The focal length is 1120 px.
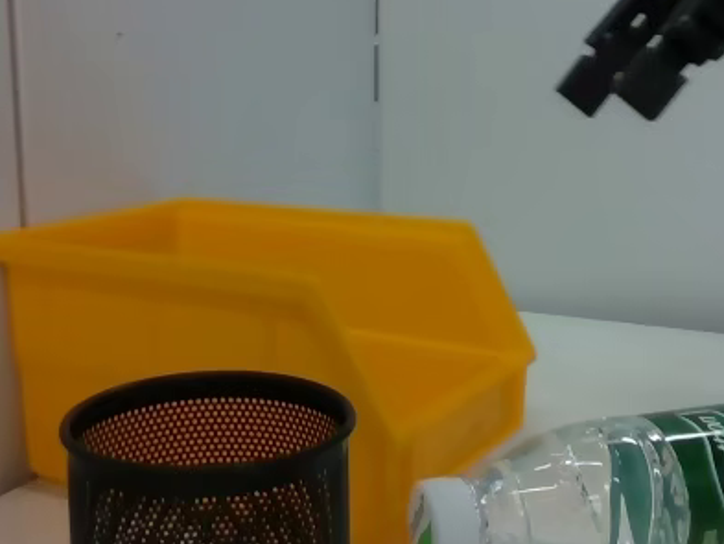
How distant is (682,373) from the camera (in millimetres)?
710

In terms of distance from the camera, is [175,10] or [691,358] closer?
[175,10]

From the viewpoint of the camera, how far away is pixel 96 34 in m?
0.58

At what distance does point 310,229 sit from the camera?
1.934 feet

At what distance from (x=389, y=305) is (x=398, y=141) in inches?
13.66

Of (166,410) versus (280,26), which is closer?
(166,410)

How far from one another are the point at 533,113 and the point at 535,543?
49.0 cm

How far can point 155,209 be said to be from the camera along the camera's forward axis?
612mm

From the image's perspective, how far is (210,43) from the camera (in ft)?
2.21

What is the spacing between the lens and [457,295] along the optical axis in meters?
0.55

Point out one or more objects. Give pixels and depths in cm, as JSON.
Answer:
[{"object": "pale grey panelled wall", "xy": [194, 0], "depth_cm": 65.2}]

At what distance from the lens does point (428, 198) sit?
897mm

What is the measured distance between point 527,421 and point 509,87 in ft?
1.06

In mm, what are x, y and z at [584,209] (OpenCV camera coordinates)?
(169, -48, 851)

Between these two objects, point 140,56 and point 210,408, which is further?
point 140,56

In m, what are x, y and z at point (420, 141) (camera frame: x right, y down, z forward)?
(0.047, -0.105, 0.890)

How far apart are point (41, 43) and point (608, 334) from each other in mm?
449

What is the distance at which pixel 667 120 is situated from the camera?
2.670 ft
